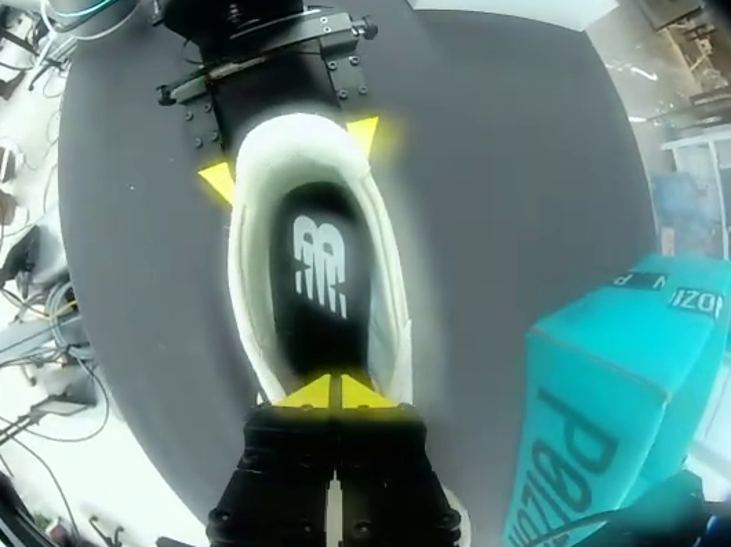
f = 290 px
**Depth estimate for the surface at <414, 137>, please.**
About 202mm.

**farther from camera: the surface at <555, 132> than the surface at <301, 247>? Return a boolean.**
True

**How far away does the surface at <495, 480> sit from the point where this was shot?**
About 255mm.

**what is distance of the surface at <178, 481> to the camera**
About 208mm.

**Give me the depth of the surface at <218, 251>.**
About 192mm.

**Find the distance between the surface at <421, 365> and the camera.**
About 222mm.

